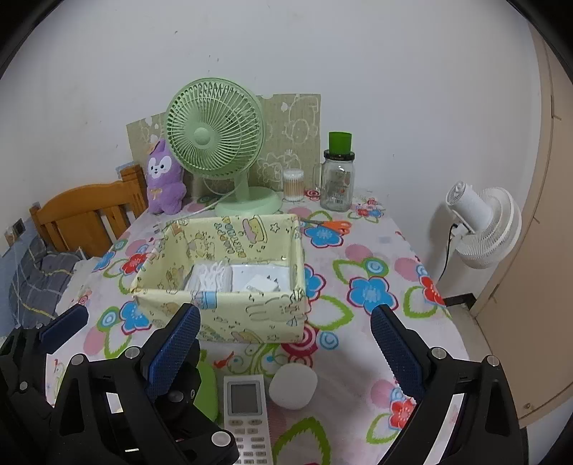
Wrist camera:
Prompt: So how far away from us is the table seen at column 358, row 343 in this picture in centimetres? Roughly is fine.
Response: Looks like 25 cm.

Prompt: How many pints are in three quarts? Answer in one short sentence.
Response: There are six pints in three quarts.

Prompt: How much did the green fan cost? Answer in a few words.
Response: Can't tell from the photo

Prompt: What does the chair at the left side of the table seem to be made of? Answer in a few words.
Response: Wood

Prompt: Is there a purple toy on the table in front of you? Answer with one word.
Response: Yes

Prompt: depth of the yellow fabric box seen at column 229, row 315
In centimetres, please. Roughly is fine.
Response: I'd estimate 21 cm.

